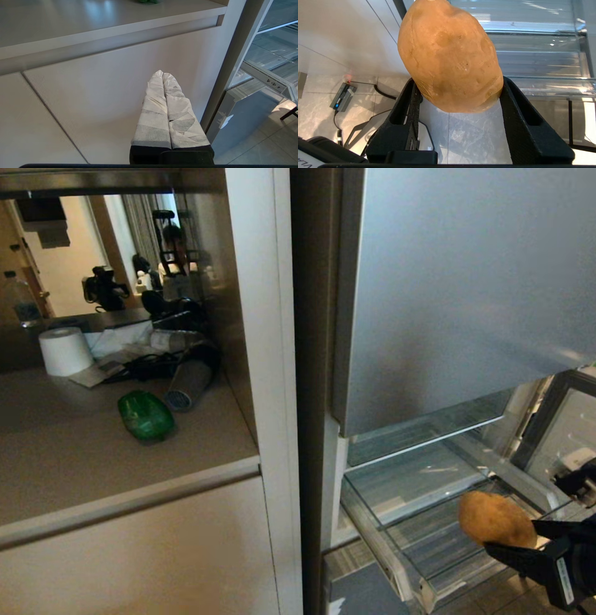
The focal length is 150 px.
The estimated depth of the spot at pixel x=499, y=27 from the camera is 46 cm.
The depth of the spot at pixel x=389, y=93 is 123 cm.
The depth of the spot at pixel x=369, y=104 is 122 cm.
The depth of the spot at pixel x=517, y=19 is 44 cm.
Between the spot at pixel x=347, y=115 and the spot at pixel x=532, y=32, the one lying at greater depth is the spot at pixel x=347, y=115.
